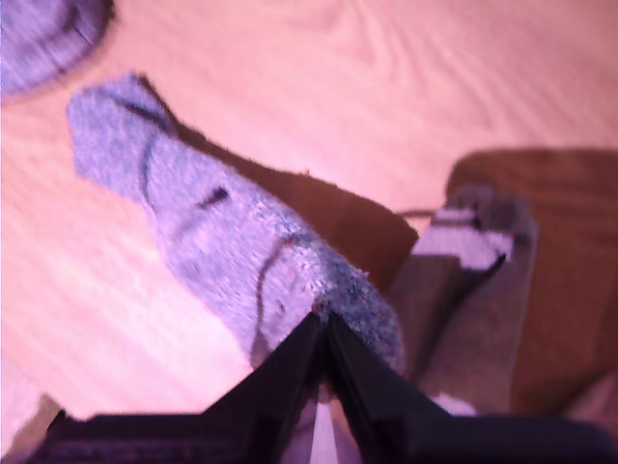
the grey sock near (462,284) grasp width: 5.9 centimetres
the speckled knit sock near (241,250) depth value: 21.4 centimetres
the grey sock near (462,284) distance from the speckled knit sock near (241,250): 10.5 centimetres
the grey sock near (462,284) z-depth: 19.8 centimetres
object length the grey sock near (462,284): 9.4 centimetres
